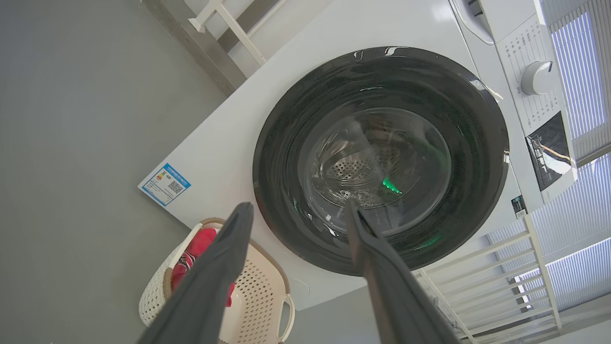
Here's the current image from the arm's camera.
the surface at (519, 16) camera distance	12.9in
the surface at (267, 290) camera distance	22.4in
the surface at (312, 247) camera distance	20.0in
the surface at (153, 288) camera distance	15.5in
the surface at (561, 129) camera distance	16.1in
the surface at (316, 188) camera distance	19.8in
